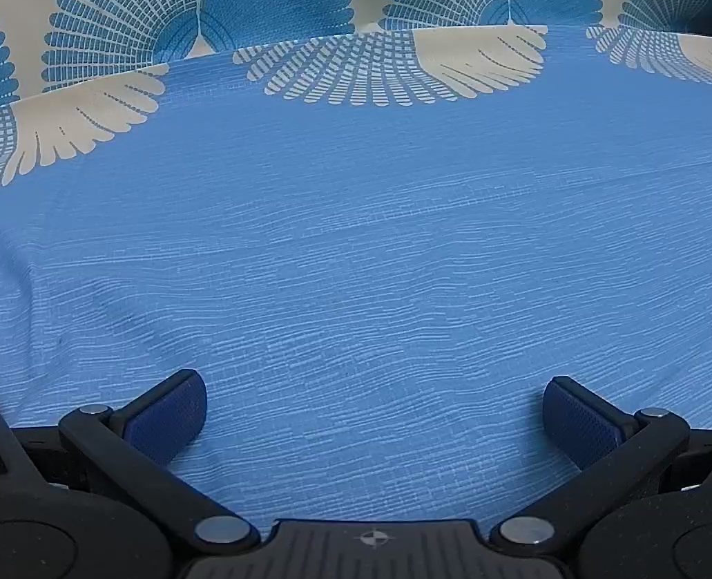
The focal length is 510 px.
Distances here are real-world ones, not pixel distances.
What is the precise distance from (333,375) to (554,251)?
0.346ft

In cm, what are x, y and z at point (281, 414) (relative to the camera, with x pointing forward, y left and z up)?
(14.9, 2.2, -3.7)

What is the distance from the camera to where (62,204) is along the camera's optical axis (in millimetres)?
237

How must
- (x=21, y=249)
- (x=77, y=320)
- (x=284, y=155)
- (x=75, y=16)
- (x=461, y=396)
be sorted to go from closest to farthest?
(x=461, y=396) < (x=77, y=320) < (x=21, y=249) < (x=284, y=155) < (x=75, y=16)

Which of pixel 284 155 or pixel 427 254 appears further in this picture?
pixel 284 155

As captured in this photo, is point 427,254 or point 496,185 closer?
point 427,254

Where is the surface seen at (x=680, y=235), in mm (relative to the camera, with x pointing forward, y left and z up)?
(206, -151, 23)

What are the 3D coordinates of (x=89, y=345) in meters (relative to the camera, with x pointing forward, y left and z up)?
(0.168, 0.096, -0.021)

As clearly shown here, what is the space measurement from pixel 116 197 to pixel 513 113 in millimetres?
236

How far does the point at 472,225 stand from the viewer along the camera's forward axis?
0.704ft

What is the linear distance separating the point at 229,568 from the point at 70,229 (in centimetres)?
21.6

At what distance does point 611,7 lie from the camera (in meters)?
0.47

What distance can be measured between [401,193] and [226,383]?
4.80 inches

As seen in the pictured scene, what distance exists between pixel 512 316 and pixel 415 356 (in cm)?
3.9

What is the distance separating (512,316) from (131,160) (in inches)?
8.63

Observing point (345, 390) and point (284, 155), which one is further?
point (284, 155)

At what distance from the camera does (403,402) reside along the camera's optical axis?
5.95 inches

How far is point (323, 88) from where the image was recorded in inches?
13.06

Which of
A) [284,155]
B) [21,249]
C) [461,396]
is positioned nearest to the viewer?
[461,396]

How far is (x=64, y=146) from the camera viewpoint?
0.28m

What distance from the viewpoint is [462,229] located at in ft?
0.70

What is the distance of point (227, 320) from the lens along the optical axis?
177 millimetres

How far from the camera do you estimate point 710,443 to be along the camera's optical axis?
0.08 metres
